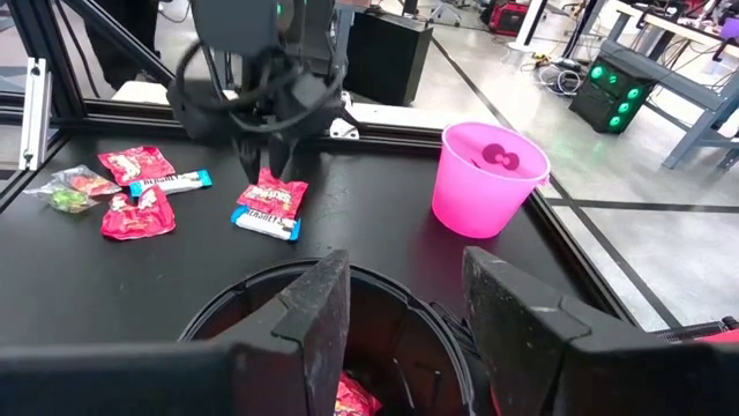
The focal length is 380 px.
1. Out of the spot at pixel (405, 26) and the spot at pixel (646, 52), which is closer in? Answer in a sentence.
The nearer to the camera, of the spot at pixel (405, 26) and the spot at pixel (646, 52), is the spot at pixel (405, 26).
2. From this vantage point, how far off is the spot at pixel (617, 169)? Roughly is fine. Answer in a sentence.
From the lens, the spot at pixel (617, 169) is about 2.6 m away.
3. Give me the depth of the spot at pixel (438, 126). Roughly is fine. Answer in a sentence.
Relative to the camera, the spot at pixel (438, 126) sits at a depth of 0.8 m.
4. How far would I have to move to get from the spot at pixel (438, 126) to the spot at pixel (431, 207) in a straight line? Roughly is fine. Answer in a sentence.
As the crow flies, the spot at pixel (438, 126) to the spot at pixel (431, 207) is 0.3 m.
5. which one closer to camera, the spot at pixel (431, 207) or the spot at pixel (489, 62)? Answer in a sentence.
When the spot at pixel (431, 207) and the spot at pixel (489, 62) are compared by distance to the camera, the closer is the spot at pixel (431, 207).
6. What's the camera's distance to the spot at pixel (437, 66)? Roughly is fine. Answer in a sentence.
The spot at pixel (437, 66) sits 3.6 m from the camera.
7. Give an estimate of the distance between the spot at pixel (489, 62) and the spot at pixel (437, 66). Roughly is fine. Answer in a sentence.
The vector from the spot at pixel (489, 62) to the spot at pixel (437, 66) has a length of 0.7 m.
